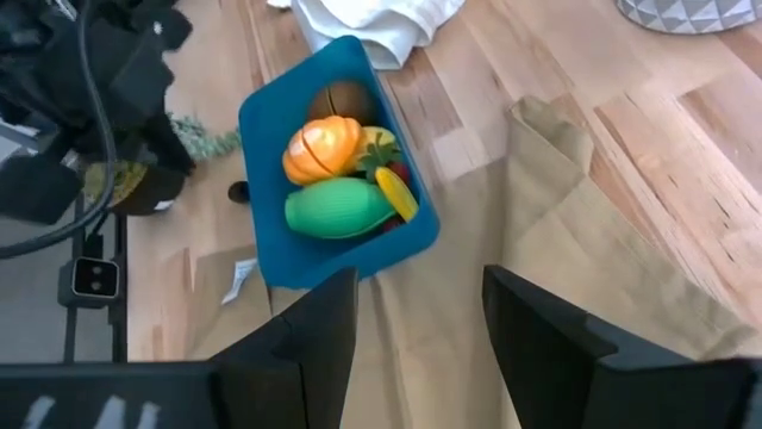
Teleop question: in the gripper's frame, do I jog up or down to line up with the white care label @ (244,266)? down
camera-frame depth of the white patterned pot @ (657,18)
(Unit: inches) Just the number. 10.6
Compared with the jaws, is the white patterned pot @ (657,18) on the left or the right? right
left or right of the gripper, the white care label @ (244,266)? left
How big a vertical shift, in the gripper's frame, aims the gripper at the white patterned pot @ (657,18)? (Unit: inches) 3.6 up
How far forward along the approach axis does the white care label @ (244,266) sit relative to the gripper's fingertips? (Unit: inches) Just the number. 8.9
